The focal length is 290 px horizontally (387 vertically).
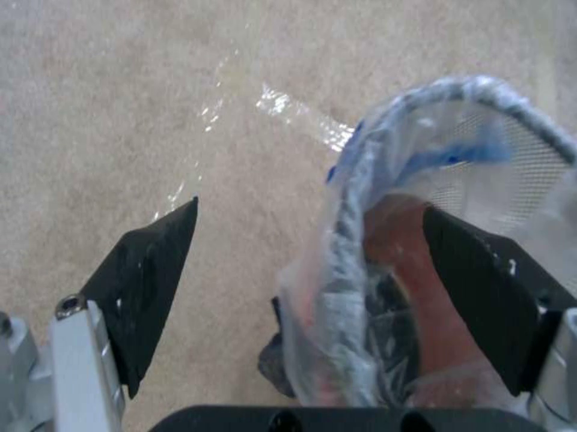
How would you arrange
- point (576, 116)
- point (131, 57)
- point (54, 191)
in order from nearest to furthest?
point (54, 191) → point (131, 57) → point (576, 116)

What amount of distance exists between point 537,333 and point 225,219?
0.387m

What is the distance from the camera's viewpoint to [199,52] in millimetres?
507

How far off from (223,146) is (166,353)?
0.241m

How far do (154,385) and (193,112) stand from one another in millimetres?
304

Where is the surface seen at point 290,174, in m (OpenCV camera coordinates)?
(0.004, -0.051, 0.480)

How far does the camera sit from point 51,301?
0.367 meters

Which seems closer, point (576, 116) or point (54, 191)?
point (54, 191)

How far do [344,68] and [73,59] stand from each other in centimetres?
46.5

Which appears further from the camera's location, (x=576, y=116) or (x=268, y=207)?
(x=576, y=116)

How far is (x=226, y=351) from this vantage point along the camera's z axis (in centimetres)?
38.4

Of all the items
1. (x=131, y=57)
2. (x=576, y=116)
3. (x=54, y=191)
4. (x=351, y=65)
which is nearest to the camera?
(x=54, y=191)

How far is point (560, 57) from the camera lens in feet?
2.234

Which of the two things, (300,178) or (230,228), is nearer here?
(230,228)

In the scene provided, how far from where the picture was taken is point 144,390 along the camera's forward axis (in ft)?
1.160

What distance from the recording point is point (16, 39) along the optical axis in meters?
0.468

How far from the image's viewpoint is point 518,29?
2.246 feet

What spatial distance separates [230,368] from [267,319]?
67 millimetres

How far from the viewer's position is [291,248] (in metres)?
0.442

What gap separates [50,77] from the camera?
1.505 ft

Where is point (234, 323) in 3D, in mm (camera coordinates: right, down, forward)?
(-71, 109, 396)

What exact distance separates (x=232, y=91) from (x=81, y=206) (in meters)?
0.260

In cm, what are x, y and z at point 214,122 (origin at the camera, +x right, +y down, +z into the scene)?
(-11.8, -11.4, 47.5)
